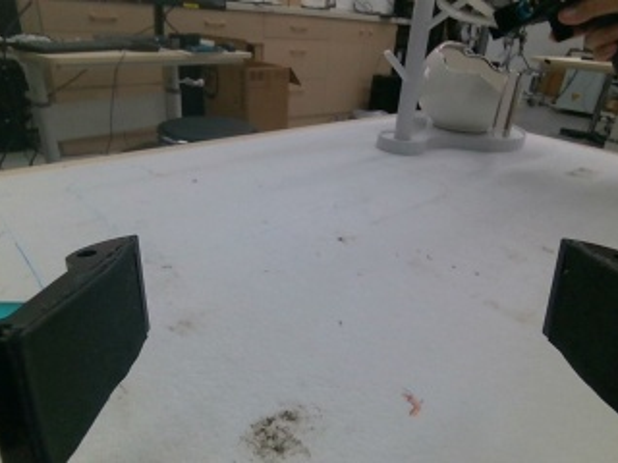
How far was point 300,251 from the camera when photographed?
26.2cm

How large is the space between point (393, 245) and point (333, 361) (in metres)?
0.121

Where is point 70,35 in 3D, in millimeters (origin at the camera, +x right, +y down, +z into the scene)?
(-1069, -879, 1835)

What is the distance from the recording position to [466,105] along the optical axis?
52.2cm

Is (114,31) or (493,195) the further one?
(114,31)

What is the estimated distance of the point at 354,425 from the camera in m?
0.150

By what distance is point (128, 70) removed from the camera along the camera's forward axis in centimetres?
169.6

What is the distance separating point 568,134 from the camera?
3.200 m

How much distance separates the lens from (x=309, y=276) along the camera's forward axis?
23.7 cm

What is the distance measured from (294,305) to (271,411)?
0.215ft

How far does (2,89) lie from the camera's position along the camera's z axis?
1.969m

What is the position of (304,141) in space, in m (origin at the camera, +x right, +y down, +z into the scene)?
(-0.006, -0.108, 0.501)

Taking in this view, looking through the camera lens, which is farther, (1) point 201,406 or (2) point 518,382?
(2) point 518,382

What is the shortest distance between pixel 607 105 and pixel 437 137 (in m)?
3.800

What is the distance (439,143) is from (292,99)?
240.3 centimetres

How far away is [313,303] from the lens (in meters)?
0.214

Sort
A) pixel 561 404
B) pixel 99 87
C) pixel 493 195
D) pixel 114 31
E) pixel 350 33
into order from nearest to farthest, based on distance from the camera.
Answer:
1. pixel 561 404
2. pixel 493 195
3. pixel 99 87
4. pixel 114 31
5. pixel 350 33
